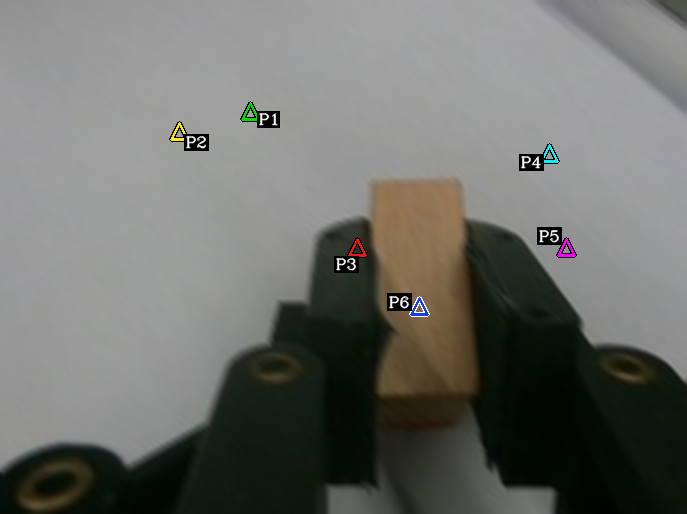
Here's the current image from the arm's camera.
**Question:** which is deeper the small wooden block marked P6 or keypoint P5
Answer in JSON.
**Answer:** {"value": "keypoint P5"}

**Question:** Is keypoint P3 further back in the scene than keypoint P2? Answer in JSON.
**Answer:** {"value": false}

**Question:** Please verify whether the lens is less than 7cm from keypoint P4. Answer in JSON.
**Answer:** {"value": false}

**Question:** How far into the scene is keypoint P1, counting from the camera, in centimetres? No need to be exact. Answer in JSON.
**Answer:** {"value_cm": 14}

